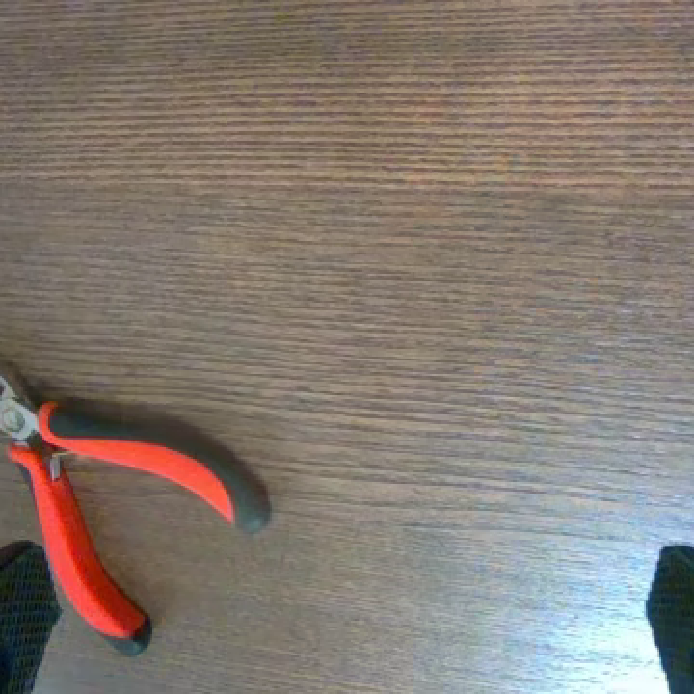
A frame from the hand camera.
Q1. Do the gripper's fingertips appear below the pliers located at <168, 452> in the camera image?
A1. Yes.

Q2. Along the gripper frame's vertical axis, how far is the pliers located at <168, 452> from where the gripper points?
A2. 4.2 cm down.

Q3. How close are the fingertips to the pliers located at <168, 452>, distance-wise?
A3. 11.7 cm.

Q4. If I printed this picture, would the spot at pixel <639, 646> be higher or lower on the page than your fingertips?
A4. Lower.

